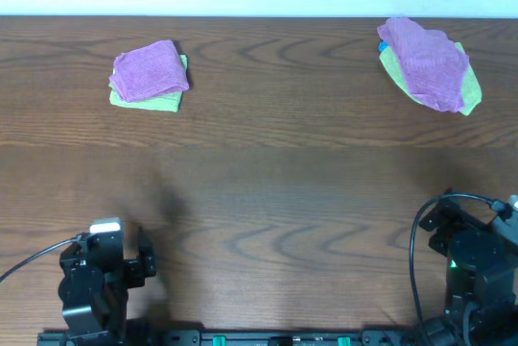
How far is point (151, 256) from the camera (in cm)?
70.3
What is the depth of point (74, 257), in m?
0.66
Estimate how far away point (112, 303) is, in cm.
57.6
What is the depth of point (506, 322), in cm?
49.8
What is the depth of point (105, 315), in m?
0.57
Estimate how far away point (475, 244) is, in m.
0.49
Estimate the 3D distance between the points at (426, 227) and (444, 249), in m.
0.04
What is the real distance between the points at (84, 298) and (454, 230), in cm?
48.4
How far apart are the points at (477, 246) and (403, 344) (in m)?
0.30
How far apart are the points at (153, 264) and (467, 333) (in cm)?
46.7
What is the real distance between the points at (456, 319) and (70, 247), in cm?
56.0
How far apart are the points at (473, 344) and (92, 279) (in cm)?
46.0
